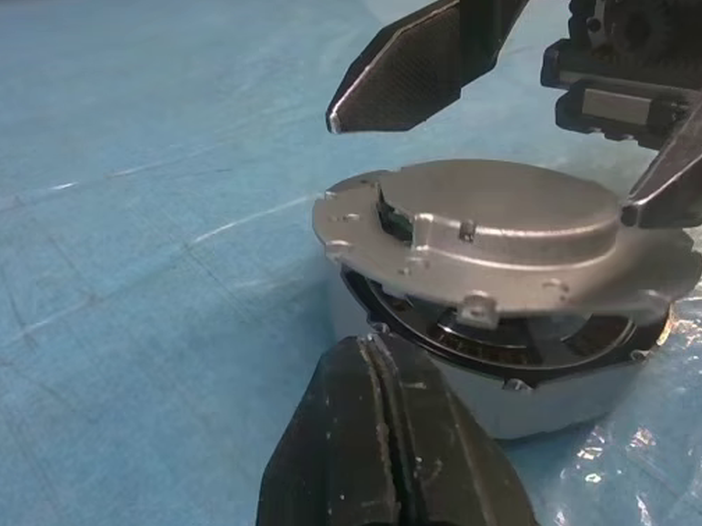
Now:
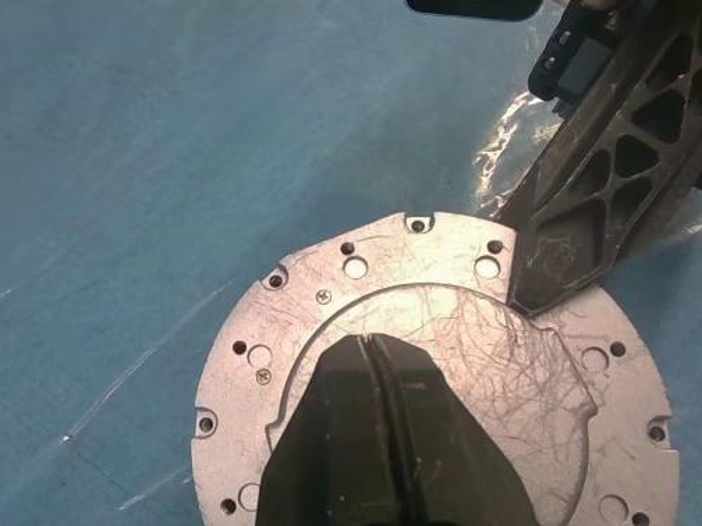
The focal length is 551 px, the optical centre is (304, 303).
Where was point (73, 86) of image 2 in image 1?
[239, 64]
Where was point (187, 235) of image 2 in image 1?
[302, 160]
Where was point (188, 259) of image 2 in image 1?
[300, 172]
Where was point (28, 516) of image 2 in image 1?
[145, 280]
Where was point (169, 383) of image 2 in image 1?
[267, 234]
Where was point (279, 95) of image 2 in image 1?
hidden
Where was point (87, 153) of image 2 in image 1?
[240, 101]
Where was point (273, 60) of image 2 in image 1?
hidden
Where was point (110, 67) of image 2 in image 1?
[269, 59]
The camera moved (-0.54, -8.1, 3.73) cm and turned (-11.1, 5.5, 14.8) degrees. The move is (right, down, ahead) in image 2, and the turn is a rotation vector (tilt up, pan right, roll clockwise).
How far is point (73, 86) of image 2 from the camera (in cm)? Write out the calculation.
Same point in image 1: (239, 64)
Lens distortion: small
Without the rotation = (239, 64) rotated by (11.1, -5.5, -14.8) degrees = (92, -46)
Parallax in y = -46 - 86 = -132 px
Pixels from centre = -46 - 303 = -349 px
Depth = (focal length * move down - pixels from centre * move ahead) / parallax = (551 * (-8.1) - (-349) * 3.73) / (-132) = (-4463.1 - (-1301.77)) / (-132) = -3161.33 / (-132) = 23.9 cm
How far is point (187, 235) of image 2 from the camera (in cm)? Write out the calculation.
Same point in image 1: (302, 160)
Lens distortion: small
Without the rotation = (302, 160) rotated by (11.1, -5.5, -14.8) degrees = (193, 51)
Parallax in y = 51 - 235 = -184 px
Pixels from centre = 51 - 303 = -252 px
Depth = (focal length * move down - pixels from centre * move ahead) / parallax = (551 * (-8.1) - (-252) * 3.73) / (-184) = (-4463.1 - (-939.96)) / (-184) = -3523.14 / (-184) = 19.1 cm
